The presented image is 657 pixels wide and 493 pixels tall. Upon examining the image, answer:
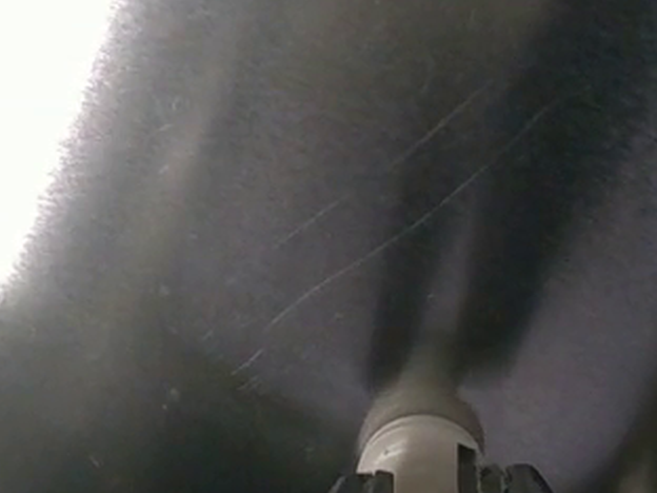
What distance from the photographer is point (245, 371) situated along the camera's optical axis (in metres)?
0.113

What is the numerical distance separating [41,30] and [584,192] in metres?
0.061

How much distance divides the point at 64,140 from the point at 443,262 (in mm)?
45

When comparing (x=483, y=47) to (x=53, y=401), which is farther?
(x=53, y=401)

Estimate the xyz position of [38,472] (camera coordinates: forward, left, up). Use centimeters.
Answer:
(12.3, 3.7, -2.9)

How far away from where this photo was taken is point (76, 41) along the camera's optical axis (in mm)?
98

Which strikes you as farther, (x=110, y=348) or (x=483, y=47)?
(x=110, y=348)

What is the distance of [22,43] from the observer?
9.9cm

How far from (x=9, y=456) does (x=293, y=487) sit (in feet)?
0.120

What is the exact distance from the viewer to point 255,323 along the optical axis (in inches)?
4.34

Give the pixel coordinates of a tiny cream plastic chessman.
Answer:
(422, 428)

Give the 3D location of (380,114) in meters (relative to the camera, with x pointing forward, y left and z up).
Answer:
(0.098, -0.006, 0.014)

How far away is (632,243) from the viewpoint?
3.98 inches

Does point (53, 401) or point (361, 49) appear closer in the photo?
point (361, 49)

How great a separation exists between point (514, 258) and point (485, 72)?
0.022 m

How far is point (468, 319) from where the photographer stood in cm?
10.7

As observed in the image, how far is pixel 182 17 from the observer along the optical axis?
96mm

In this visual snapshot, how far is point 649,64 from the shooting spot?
0.093 metres
